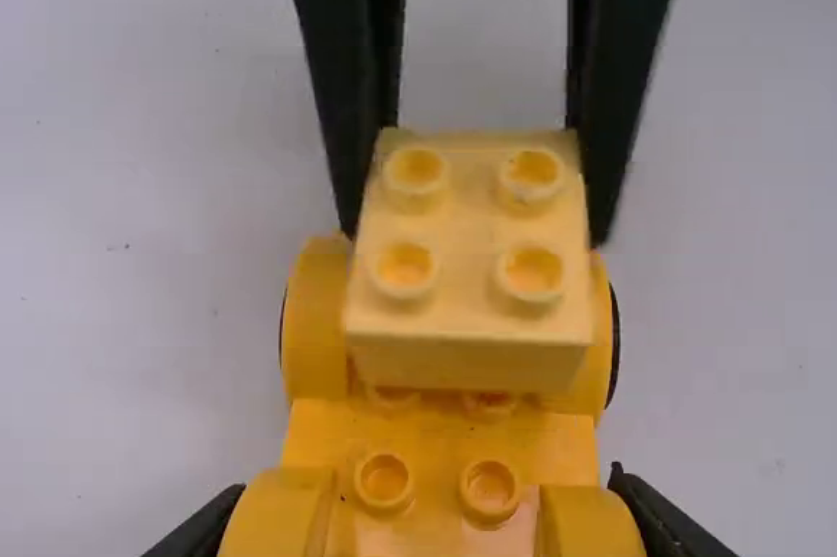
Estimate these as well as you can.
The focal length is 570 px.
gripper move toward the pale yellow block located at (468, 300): right 0cm; up 4cm; back 0cm
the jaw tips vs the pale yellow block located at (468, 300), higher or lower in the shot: lower
